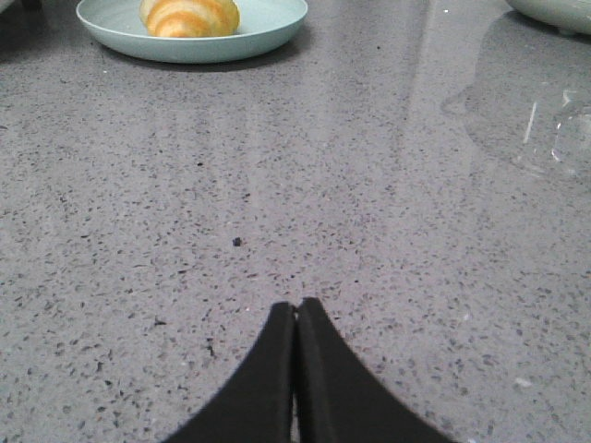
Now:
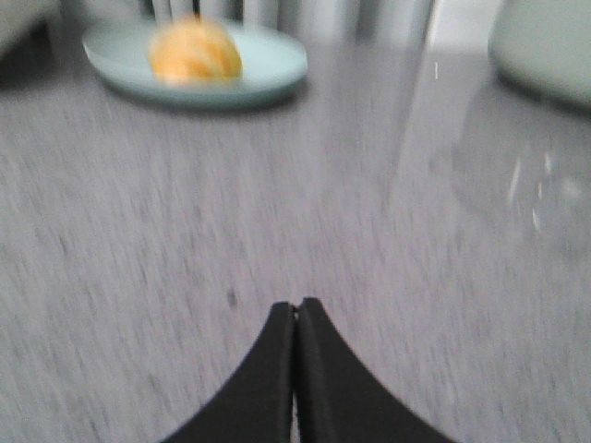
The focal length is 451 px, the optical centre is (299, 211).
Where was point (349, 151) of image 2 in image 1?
[355, 96]
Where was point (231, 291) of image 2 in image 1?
[238, 239]
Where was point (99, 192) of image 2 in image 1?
[98, 150]
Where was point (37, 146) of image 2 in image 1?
[34, 110]
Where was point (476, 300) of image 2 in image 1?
[494, 234]
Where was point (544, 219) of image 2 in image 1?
[565, 150]
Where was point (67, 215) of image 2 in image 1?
[67, 174]
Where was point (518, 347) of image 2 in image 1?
[540, 277]
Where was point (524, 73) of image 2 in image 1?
[538, 5]
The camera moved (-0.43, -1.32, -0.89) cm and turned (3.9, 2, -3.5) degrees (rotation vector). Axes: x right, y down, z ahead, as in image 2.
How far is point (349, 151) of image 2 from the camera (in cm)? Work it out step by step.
Match in image 1: (355, 96)
Lens distortion: small
Without the rotation = (355, 96) rotated by (-3.9, -2, 3.5) degrees = (344, 132)
Disparity in y = 132 − 151 = -19 px
Pixels from centre = 132 − 211 = -79 px
Depth = (focal length × move down − pixels from centre × move ahead) ÷ disparity = (451 × (-1.32) − (-79) × (-0.89)) ÷ (-19) = (-595.32 − 70.31) ÷ (-19) = -665.63 ÷ (-19) = 35.0 cm
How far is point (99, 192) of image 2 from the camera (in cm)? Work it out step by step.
Match in image 1: (98, 150)
Lens distortion: small
Without the rotation = (98, 150) rotated by (-3.9, -2, 3.5) degrees = (84, 168)
Disparity in y = 168 − 192 = -24 px
Pixels from centre = 168 − 211 = -43 px
Depth = (focal length × move down − pixels from centre × move ahead) ÷ disparity = (451 × (-1.32) − (-43) × (-0.89)) ÷ (-24) = (-595.32 − 38.27) ÷ (-24) = -633.59 ÷ (-24) = 26.4 cm
